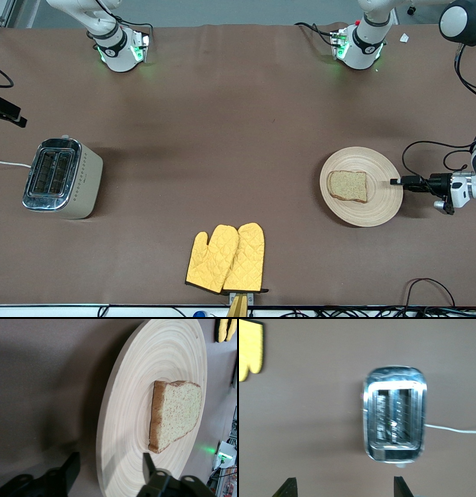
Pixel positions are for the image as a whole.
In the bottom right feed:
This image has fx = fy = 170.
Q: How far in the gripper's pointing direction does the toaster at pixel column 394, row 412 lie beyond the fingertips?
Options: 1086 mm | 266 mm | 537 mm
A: 266 mm
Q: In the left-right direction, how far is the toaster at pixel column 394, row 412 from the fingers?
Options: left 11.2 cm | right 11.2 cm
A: right 11.2 cm
